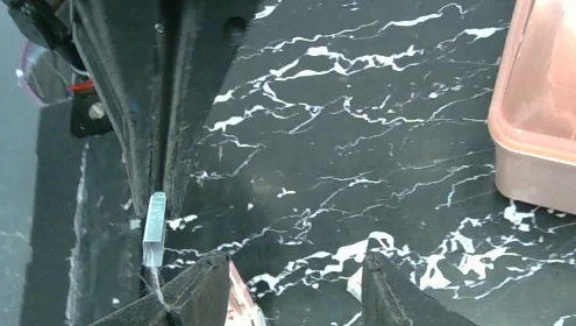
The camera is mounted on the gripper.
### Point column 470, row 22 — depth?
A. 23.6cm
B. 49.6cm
B.

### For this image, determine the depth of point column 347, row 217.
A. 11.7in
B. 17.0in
B.

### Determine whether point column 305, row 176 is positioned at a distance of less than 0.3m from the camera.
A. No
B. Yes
A.

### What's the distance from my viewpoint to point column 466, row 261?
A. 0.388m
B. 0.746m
A.

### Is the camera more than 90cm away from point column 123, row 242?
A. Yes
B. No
B.

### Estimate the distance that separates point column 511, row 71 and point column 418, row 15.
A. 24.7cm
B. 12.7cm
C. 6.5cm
A.

